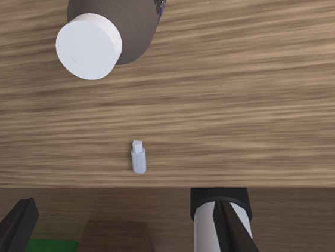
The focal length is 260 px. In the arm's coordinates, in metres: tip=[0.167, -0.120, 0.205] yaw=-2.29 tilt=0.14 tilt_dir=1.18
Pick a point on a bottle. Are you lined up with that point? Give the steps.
Bottle: pixel (111, 19)
Going straight down, the gripper lands at: (168, 30)
Gap right in the picture ≈ -0.020 m
Gap up in the picture ≈ 0.047 m
Picture right, in the arm's axes = (cos(yaw), sin(yaw)) = (cos(-2.29), sin(-2.29)) = (-0.659, -0.752)
Picture up, in the arm's axes = (-sin(yaw), cos(yaw)) = (0.752, -0.659)
Move = gap right × picture right + gap up × picture up = -0.020 × (-0.659, -0.752) + 0.047 × (0.752, -0.659) = (0.049, -0.016) m
Target = tip + move = (0.167, -0.120) + (0.049, -0.016) = (0.216, -0.136) m
Distance to move = √(0.049² + (-0.016)²) = 0.052 m
Lined up (within 0.02 m)? 0.052 ≥ 0.02, so no
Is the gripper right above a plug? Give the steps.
Plug: pixel (138, 157)
Going straight down, the gripper lands at: (168, 30)
Gap right in the picture ≈ -0.035 m
Gap up in the picture ≈ -0.171 m
Picture right, in the arm's axes = (cos(yaw), sin(yaw)) = (cos(-2.29), sin(-2.29)) = (-0.659, -0.752)
Picture up, in the arm's axes = (-sin(yaw), cos(yaw)) = (0.752, -0.659)
Move = gap right × picture right + gap up × picture up = -0.035 × (-0.659, -0.752) + (-0.171) × (0.752, -0.659) = (-0.106, 0.139) m
Target = tip + move = (0.167, -0.120) + (-0.106, 0.139) = (0.061, 0.019) m
Distance to move = √((-0.106)² + 0.139²) = 0.175 m
Lined up (within 0.02 m)? 0.175 ≥ 0.02, so no
